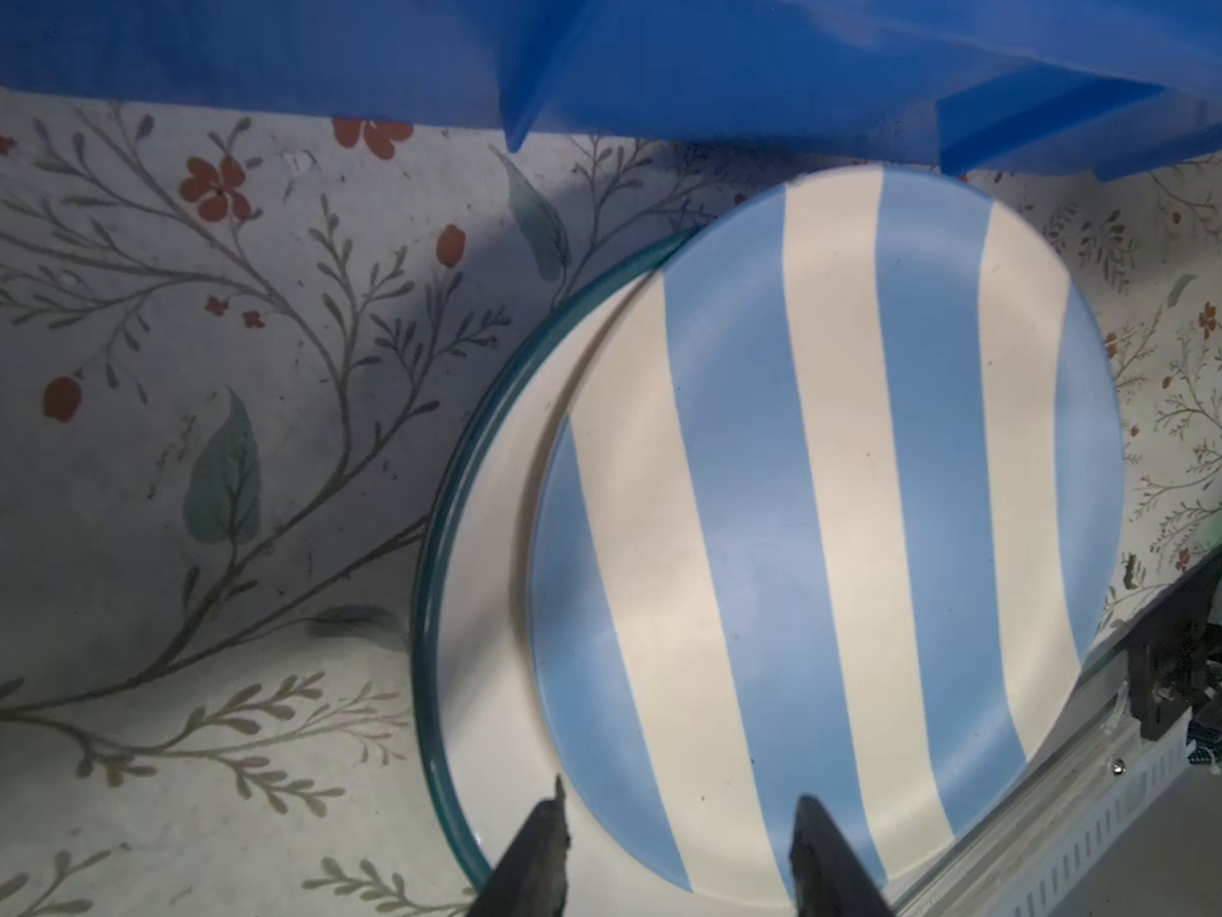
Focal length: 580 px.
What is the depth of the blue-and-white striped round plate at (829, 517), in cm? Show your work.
Physical span ≈ 19.5 cm
Edge pixels: (723, 897), (927, 174)
Span in the image = sqrt((927 - 723)^2 + (897 - 174)^2) = 751 px
Depth = focal length * physical span / span in the image = 580 * 19.5 / 751 = 15.1 cm
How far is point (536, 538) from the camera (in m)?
0.131
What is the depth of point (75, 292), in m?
0.114
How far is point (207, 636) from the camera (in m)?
0.131
